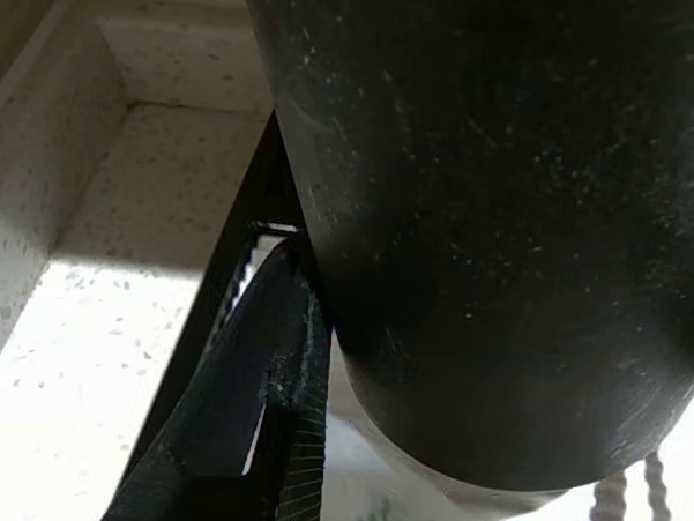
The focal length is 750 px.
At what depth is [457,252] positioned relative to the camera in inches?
3.39

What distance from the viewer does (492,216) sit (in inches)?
3.14

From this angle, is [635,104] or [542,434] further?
[542,434]

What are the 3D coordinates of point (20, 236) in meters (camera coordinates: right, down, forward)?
(-0.107, -0.008, 0.269)

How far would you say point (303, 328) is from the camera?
122 millimetres

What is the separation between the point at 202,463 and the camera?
0.099 meters

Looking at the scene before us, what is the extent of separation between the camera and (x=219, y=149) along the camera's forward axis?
0.311 meters

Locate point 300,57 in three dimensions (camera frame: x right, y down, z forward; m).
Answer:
(-0.004, -0.021, 0.080)

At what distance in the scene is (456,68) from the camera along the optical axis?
6.7 cm

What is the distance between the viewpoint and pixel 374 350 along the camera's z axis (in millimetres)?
116

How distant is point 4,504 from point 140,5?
0.181 m

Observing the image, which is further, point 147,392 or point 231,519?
point 147,392

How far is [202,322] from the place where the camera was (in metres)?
0.186

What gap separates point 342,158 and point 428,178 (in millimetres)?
12

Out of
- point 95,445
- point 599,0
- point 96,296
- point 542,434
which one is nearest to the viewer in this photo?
point 599,0

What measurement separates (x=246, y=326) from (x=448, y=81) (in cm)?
6.2

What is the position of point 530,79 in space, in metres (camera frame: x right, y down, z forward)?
(0.016, -0.016, 0.066)

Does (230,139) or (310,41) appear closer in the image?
(310,41)

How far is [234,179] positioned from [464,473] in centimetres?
19.3

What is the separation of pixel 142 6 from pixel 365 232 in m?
0.238

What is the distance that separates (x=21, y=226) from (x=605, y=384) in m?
0.222

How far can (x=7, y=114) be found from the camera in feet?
0.887

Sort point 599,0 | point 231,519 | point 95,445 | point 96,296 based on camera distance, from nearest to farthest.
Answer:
point 599,0 → point 231,519 → point 95,445 → point 96,296
